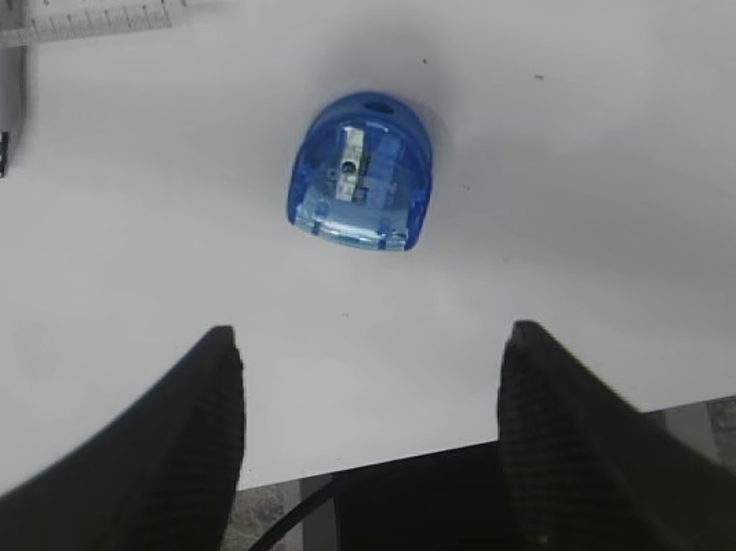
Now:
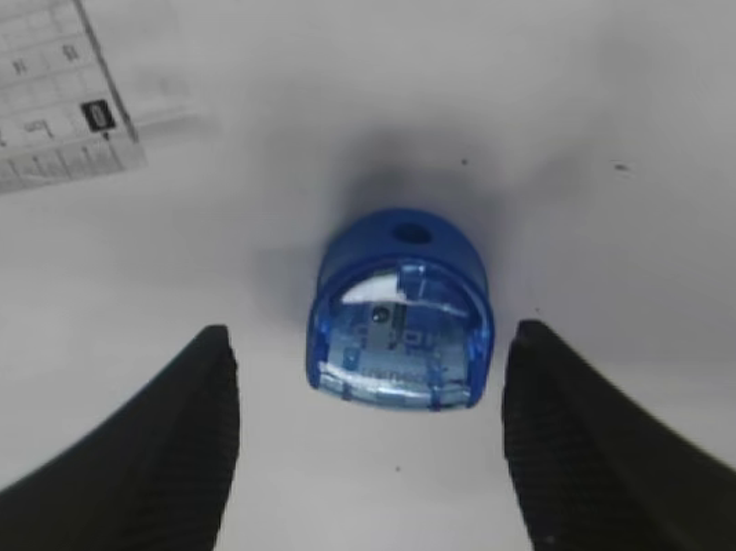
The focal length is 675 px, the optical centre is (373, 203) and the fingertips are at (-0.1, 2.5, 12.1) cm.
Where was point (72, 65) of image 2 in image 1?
out of view
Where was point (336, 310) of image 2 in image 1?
[316, 158]
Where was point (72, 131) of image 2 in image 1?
out of view
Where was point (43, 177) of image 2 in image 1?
[109, 26]
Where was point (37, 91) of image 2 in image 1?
out of view
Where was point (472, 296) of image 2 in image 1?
[419, 160]
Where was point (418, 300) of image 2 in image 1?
[378, 158]
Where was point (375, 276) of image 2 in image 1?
[348, 133]
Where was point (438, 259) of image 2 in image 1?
[398, 125]
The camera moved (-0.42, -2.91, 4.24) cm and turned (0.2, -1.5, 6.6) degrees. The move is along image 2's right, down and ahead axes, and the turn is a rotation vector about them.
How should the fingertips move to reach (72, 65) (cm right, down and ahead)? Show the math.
Same point in image 1: out of view, so can't triangulate
Depth by eye ≈ 11.0 cm
Right of the camera = (x − centre x) × depth ÷ focal length = (72 − 373) × 11.0 ÷ 675 = -4.9 cm
Down from the camera = (y − centre y) × depth ÷ focal length = (65 − 203) × 11.0 ÷ 675 = -2.2 cm
Offset = (right, down, depth) − fingertips = (-4.9, -2.2, 11.0) − (-0.1, 2.5, 12.1) = (-4.8, -4.7, -1.1) cm
If I closed now, would that point be between the fingertips? no
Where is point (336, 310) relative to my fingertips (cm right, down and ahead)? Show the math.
Same point in image 1: (316, 158)
Lens distortion: small
With the camera's turn undone = (316, 158) rotated by (-0.2, 1.5, -6.6) degrees = (329, 166)
Disparity in y = 166 − 310 = -144 px
Pixels from centre = 166 − 203 = -37 px
Depth = (focal length × move down − pixels from centre × move ahead) ÷ disparity = (675 × (-2.91) − (-37) × 4.24) ÷ (-144) = (-1964.25 − (-156.88)) ÷ (-144) = -1807.37 ÷ (-144) = 12.6 cm
Right of the camera = (x − centre x) × depth ÷ focal length = (336 − 373) × 12.6 ÷ 675 = -0.7 cm
Down from the camera = (y − centre y) × depth ÷ focal length = (310 − 203) × 12.6 ÷ 675 = 2.0 cm
Offset = (right, down, depth) − fingertips = (-0.7, 2.0, 12.6) − (-0.1, 2.5, 12.1) = (-0.6, -0.5, 0.5) cm
If I closed now, would that point be between the fingertips? maybe
